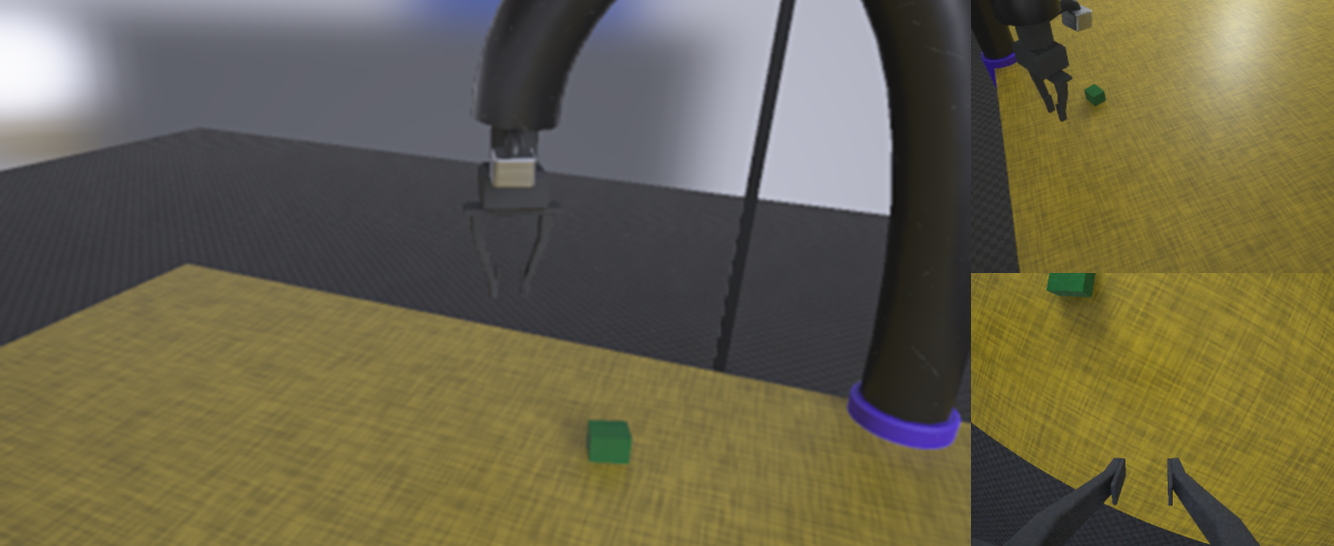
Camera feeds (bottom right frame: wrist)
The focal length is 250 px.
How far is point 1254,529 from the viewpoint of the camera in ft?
0.81

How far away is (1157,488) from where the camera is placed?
24.0cm

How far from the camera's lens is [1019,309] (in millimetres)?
209

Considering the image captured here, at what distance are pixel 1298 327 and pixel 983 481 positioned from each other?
1726 mm

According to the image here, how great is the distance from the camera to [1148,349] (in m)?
0.21

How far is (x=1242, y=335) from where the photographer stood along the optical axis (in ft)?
0.66

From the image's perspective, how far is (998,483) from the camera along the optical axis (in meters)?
1.30

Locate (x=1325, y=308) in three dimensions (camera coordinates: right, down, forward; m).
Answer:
(0.166, -0.094, 0.187)

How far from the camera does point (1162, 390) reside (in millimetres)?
217

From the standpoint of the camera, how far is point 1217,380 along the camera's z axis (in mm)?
212

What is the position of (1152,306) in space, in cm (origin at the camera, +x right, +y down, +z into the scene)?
(-0.1, -8.6, 20.1)

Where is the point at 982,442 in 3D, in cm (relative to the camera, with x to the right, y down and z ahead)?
(-99.4, 21.6, 124.2)

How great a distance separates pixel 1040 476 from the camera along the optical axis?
1251 mm
